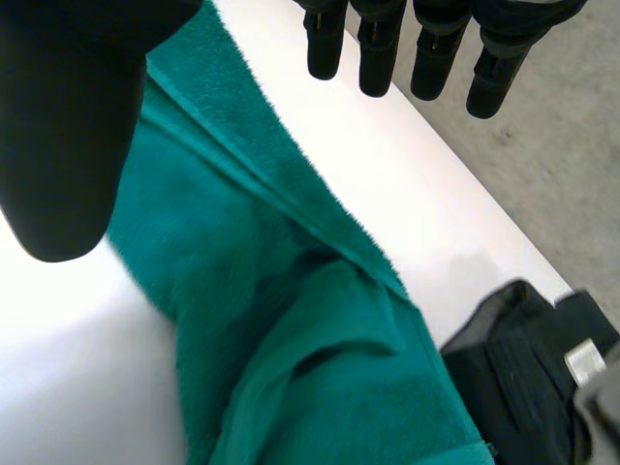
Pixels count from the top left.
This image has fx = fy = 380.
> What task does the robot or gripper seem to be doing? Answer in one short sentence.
It seems to be handling or folding fabric on a white surface.
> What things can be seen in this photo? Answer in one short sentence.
A teal cloth, a dark fabric item with a small white tag, a white surface, a speckled grey area and black gripper fingers.
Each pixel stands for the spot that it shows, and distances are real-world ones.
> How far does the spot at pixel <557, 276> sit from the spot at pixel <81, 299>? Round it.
64 centimetres
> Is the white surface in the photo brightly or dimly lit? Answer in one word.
Brightly
